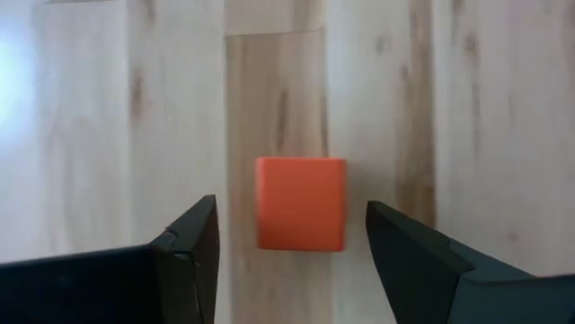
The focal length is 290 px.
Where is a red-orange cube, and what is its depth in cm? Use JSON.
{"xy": [301, 202], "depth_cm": 9.2}
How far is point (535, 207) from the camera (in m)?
0.114
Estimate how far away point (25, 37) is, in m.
0.128
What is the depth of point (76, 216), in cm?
12.7
